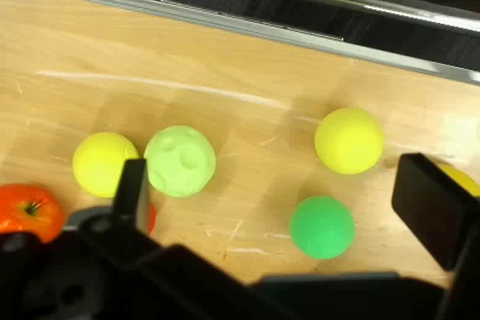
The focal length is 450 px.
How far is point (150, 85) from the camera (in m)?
0.425
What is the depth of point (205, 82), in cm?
42.0
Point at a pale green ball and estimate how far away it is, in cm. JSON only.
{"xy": [180, 160], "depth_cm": 38.8}
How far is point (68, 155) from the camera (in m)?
0.447
